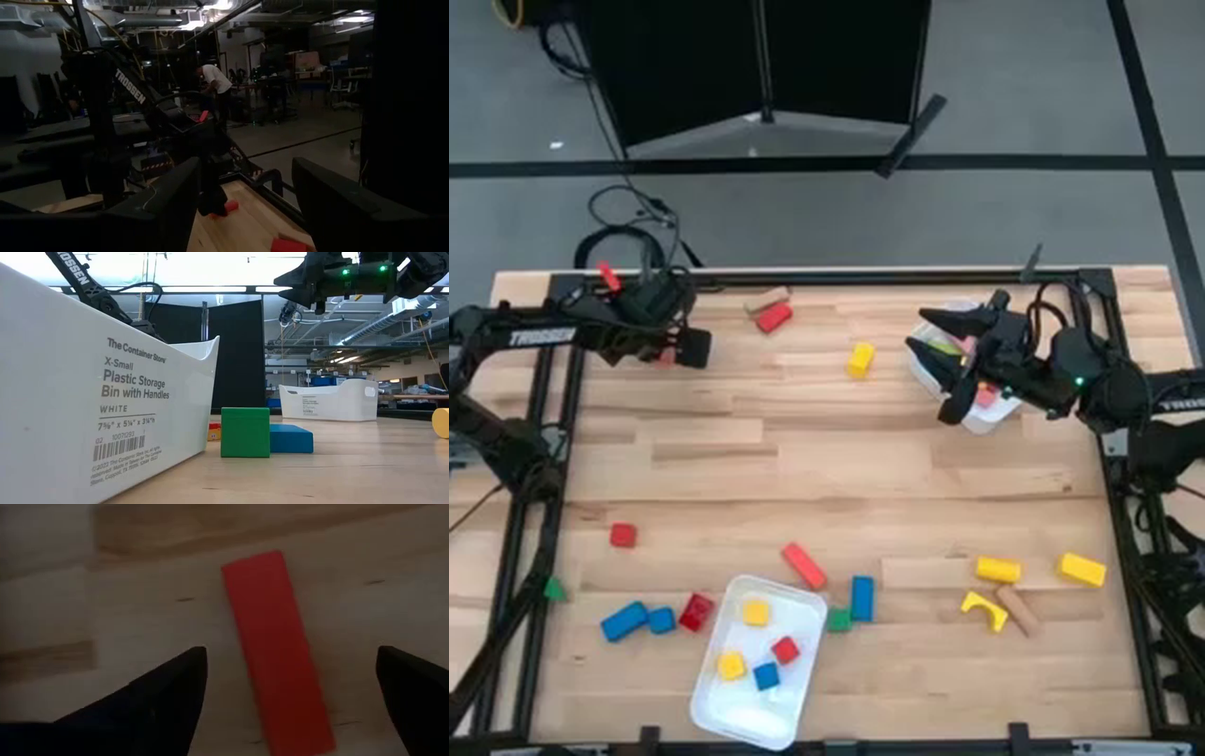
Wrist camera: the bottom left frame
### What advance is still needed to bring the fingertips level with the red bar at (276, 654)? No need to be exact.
0.01 m.

